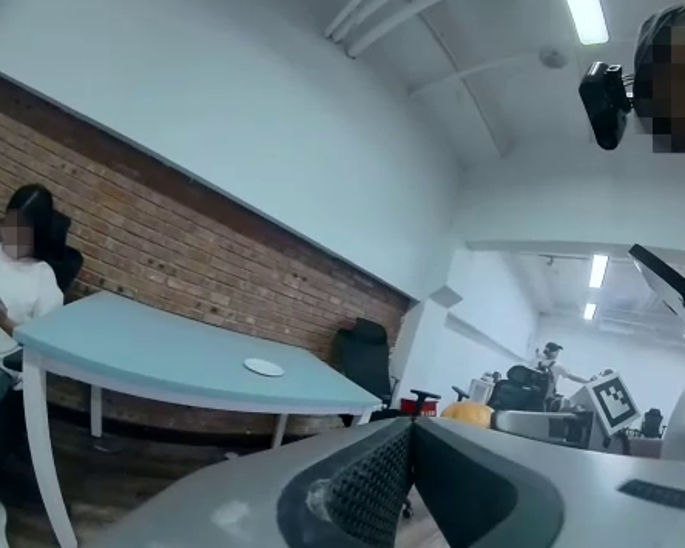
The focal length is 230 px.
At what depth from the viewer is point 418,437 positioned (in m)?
0.086

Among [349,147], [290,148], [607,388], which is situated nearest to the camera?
[607,388]

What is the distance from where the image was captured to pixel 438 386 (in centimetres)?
264.2

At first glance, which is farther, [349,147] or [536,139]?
[536,139]

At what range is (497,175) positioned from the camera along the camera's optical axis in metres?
2.028

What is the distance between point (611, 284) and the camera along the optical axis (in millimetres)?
2497

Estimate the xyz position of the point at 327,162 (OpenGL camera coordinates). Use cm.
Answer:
(-11.5, 71.9, -150.6)

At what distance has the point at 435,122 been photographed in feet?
6.800

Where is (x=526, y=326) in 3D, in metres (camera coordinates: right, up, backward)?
(4.338, -1.186, -4.330)

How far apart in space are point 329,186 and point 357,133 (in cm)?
48.1

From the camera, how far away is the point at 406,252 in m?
1.937

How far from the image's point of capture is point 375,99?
5.471 feet

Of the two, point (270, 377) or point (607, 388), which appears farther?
point (270, 377)

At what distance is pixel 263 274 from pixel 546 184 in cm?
243.0

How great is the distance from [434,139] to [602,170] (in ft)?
5.272

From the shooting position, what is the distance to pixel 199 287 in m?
1.258

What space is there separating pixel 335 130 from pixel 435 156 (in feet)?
3.741

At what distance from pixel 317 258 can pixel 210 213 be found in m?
0.706

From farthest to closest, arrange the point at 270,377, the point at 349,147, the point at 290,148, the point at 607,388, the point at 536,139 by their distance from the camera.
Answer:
the point at 536,139 → the point at 349,147 → the point at 290,148 → the point at 270,377 → the point at 607,388

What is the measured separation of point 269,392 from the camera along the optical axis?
677 millimetres

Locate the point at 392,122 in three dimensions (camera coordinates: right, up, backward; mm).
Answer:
(352, 1268, -1779)

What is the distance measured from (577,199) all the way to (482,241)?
3.096 feet

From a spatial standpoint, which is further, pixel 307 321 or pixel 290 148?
pixel 307 321
